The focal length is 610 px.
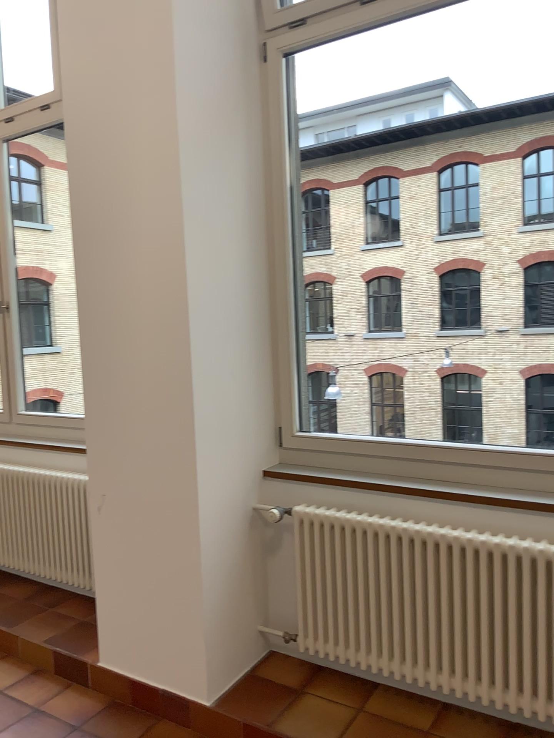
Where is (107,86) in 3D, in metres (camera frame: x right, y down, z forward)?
(-0.66, -1.07, 2.40)

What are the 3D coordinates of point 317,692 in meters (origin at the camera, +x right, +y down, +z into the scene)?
(0.16, 1.29, 2.39)

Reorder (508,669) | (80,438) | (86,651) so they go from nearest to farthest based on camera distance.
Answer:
1. (508,669)
2. (86,651)
3. (80,438)

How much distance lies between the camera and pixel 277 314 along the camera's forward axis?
262 centimetres

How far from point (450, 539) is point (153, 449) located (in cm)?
117

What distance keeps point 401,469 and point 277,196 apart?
1240mm

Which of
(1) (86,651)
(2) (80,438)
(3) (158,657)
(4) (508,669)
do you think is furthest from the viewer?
(2) (80,438)

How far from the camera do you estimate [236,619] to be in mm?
2494

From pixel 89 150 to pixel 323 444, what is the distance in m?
1.57

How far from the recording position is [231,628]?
8.07ft

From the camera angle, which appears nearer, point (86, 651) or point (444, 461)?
point (444, 461)

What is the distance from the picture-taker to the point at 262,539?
2.61 meters

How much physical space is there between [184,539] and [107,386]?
70 cm

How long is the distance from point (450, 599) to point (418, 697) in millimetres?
462

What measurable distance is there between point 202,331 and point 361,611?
4.07 feet

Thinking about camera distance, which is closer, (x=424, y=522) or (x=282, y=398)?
(x=424, y=522)

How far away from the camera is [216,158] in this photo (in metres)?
2.36

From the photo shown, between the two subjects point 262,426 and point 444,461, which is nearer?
point 444,461

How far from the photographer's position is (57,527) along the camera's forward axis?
335cm

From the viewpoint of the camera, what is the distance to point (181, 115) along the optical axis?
2.21 metres

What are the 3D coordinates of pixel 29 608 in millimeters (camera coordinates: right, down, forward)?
(-1294, 1297, 3211)

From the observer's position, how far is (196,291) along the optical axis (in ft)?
7.46

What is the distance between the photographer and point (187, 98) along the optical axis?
7.29 ft
